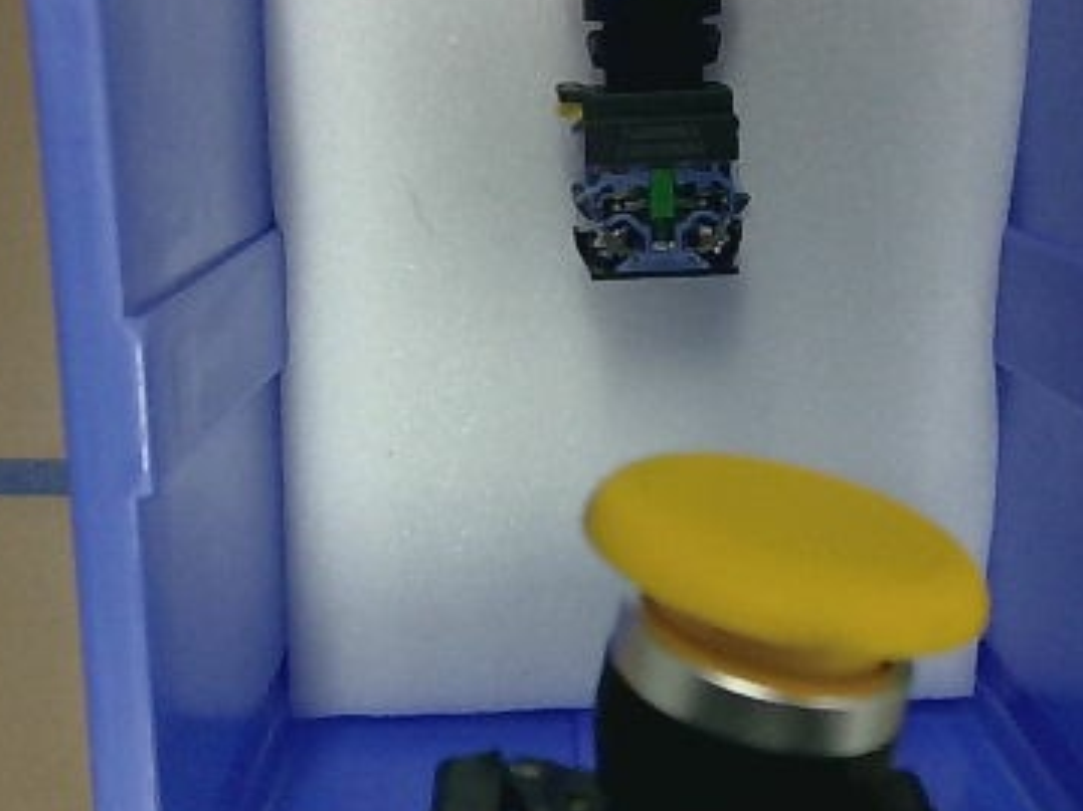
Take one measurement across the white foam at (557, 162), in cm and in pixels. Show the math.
Actual size ≈ 17.0 cm
Endpoints: (276, 162), (1009, 162)
Apparent size = 1009 - 276 = 733 px
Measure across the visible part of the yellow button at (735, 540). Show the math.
Actual size ≈ 4.5 cm
Endpoints: (591, 494), (985, 620)
Apparent size = √((985 - 591)² + (620 - 494)²) = 414 px
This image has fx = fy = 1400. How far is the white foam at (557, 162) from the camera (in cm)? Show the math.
Distance from the camera = focal length × actual size / apparent size = 1400 × 17.0 / 733 = 32.5 cm
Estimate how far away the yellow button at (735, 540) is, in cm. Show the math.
Distance from the camera = focal length × actual size / apparent size = 1400 × 4.5 / 414 = 15.2 cm
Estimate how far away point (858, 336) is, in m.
0.335
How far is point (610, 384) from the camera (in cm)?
33.6
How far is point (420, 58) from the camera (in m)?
0.319
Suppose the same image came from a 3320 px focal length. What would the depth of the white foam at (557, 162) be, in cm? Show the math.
Distance from the camera = focal length × actual size / apparent size = 3320 × 17.0 / 733 = 77.0 cm
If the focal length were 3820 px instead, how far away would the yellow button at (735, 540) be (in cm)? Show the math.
Distance from the camera = focal length × actual size / apparent size = 3820 × 4.5 / 414 = 41.5 cm
